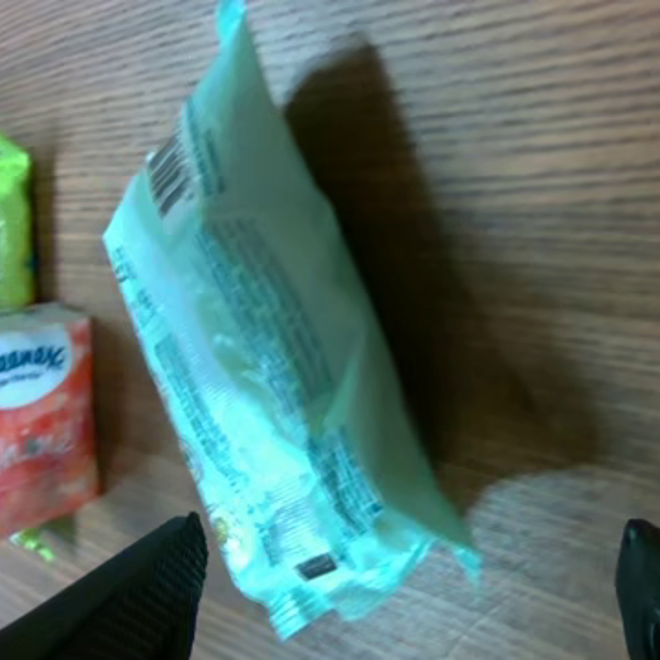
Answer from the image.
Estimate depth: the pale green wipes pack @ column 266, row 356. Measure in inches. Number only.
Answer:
4.4
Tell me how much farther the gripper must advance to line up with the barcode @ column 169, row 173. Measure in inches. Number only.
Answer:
2.0
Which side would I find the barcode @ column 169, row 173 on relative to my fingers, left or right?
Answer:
left
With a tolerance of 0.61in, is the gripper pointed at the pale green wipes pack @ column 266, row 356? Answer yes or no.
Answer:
No.
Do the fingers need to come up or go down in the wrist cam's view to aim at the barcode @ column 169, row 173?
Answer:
up
